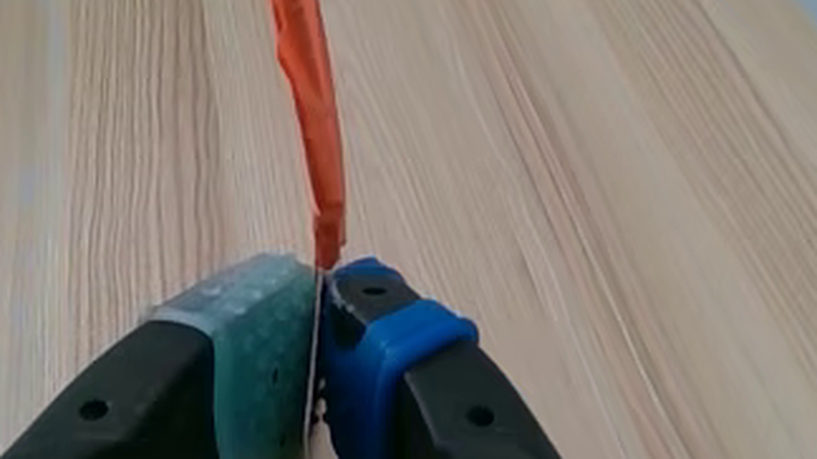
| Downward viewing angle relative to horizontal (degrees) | 47° |
